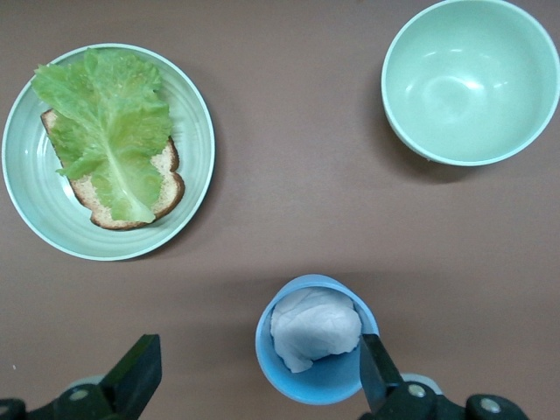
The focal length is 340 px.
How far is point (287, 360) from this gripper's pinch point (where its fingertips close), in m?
0.094

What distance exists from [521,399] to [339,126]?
0.298m

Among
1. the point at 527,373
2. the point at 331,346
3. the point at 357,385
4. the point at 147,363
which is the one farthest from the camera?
the point at 527,373

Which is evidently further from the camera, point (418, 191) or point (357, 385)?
point (418, 191)

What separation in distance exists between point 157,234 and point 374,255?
203 millimetres

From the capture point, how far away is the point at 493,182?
0.311 meters

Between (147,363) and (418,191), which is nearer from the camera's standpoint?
(147,363)

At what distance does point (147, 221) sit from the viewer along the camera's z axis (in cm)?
26.8

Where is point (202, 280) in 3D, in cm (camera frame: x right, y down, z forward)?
(-7.7, 6.4, 32.4)

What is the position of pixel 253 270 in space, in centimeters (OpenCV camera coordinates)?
(-2.8, 5.4, 32.1)

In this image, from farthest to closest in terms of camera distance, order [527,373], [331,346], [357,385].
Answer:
[527,373]
[331,346]
[357,385]

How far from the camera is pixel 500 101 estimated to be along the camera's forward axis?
292 mm

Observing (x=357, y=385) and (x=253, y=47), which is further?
(x=253, y=47)

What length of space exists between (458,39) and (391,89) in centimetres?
7.1

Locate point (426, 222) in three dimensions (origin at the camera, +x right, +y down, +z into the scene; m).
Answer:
(0.133, 0.008, 0.314)

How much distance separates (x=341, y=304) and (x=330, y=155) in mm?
143

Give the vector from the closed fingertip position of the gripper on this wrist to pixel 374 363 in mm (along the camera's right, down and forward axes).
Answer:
(44, -7, -40)

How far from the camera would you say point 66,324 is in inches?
12.99

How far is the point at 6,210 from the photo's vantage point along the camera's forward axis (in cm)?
33.8

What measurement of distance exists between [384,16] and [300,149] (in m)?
0.152

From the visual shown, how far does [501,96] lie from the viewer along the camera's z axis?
291 mm

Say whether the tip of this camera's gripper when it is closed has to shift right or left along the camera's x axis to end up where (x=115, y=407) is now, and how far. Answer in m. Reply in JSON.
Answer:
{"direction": "left", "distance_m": 0.045}

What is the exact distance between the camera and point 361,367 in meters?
0.145

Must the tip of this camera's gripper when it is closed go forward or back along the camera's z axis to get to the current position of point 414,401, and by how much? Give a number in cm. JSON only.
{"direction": "back", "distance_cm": 6.6}

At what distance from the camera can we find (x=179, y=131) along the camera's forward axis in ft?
1.067

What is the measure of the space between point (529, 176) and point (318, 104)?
0.678 ft

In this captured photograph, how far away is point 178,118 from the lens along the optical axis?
32.5cm
